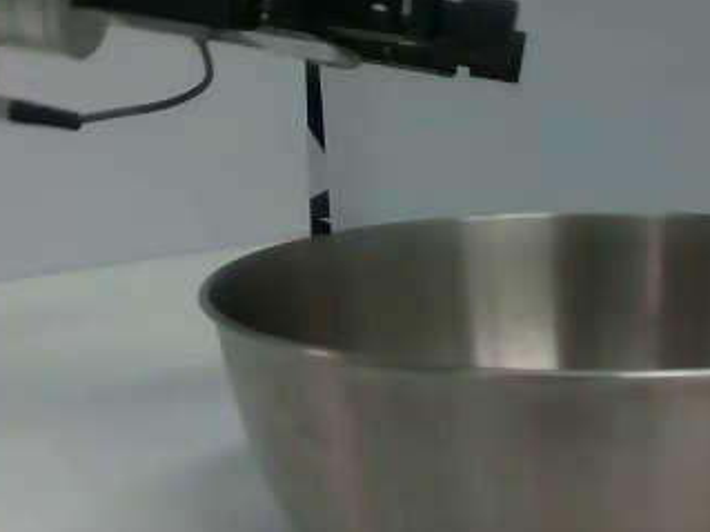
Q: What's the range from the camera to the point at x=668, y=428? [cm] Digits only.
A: 32.7
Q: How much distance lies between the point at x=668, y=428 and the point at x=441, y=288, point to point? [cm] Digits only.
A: 20.7
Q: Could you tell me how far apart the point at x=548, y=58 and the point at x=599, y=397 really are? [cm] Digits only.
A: 53.6
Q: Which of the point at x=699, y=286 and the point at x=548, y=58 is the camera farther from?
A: point at x=548, y=58
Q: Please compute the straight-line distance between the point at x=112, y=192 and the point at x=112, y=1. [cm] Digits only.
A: 46.2
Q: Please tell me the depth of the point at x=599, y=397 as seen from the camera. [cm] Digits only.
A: 32.6
